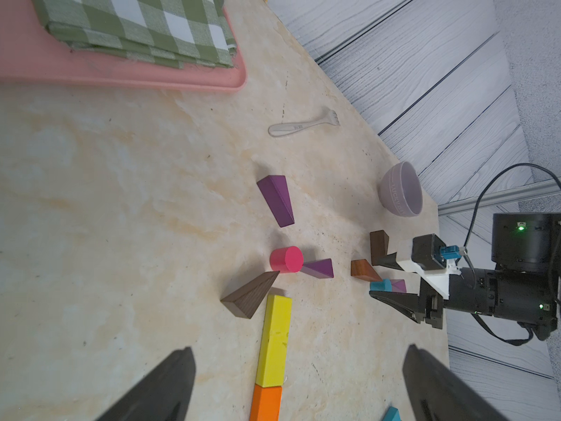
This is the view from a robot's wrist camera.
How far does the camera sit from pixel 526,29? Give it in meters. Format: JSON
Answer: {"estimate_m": 0.402}
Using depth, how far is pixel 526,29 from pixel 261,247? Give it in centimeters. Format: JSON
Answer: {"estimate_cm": 57.4}
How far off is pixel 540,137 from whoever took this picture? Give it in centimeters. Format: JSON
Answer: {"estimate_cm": 57.0}
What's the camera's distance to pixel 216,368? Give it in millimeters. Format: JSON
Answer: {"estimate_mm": 226}
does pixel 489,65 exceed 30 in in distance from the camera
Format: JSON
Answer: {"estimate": false}
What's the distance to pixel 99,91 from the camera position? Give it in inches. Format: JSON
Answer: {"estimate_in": 8.5}
